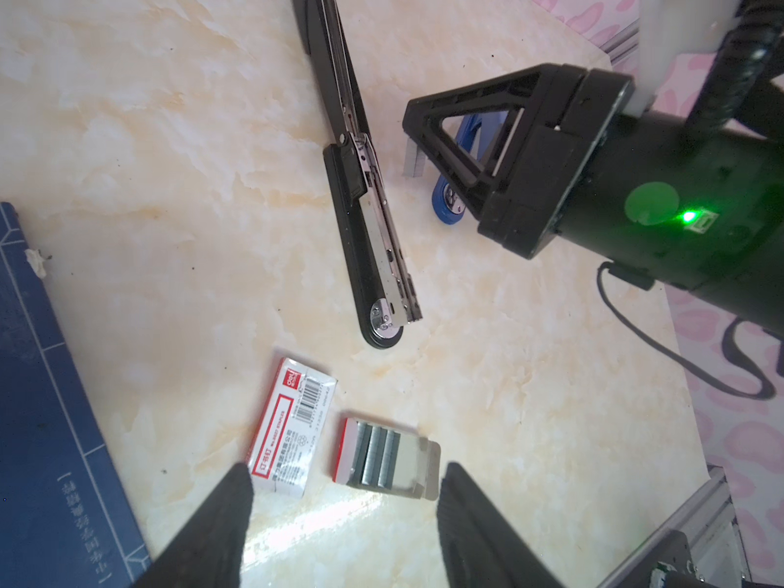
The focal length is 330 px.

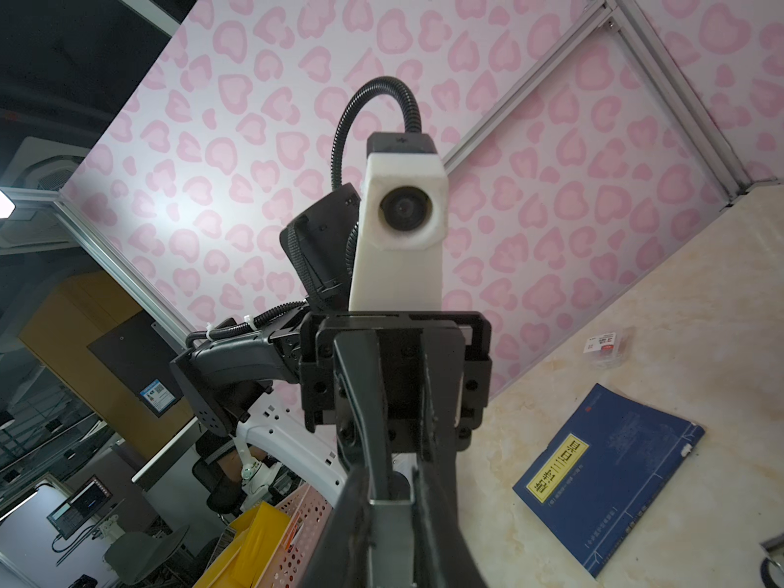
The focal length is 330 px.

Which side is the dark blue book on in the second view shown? right
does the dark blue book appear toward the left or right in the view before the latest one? left
